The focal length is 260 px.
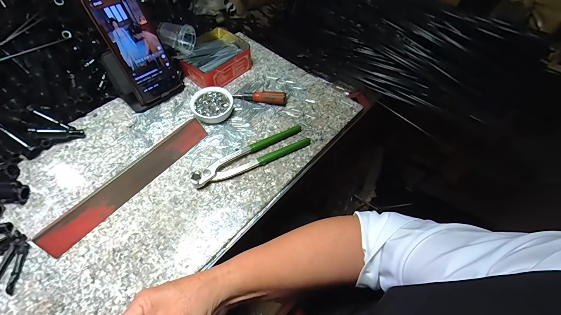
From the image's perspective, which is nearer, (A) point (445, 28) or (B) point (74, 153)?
(B) point (74, 153)

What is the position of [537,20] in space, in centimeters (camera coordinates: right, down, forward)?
(62.1, -33.0, 62.6)

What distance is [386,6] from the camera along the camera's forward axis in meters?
0.57

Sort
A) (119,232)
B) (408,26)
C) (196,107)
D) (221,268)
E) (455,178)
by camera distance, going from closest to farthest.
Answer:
(221,268)
(119,232)
(196,107)
(408,26)
(455,178)

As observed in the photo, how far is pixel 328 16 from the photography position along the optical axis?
568 millimetres

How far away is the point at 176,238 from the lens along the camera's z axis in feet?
1.16

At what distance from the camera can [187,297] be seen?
250 mm

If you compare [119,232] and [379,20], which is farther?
[379,20]

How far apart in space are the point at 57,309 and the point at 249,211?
0.25 metres

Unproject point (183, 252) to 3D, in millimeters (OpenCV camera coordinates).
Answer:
(-129, 126, 344)

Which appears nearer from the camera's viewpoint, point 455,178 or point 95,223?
point 95,223

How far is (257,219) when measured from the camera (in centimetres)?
37.6

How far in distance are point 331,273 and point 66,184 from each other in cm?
40.3

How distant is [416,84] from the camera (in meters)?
0.51

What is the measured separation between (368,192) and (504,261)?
76.7 cm

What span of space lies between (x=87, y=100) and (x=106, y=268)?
0.30 metres

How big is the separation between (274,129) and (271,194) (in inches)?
5.05

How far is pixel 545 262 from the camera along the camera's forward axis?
17.3 cm

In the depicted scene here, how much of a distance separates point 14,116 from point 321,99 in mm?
506

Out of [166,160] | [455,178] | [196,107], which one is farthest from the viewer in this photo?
[455,178]

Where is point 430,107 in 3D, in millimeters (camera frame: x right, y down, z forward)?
(278, -93, 483)

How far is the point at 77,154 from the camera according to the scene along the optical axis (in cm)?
41.9

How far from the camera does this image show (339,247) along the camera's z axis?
12.43 inches
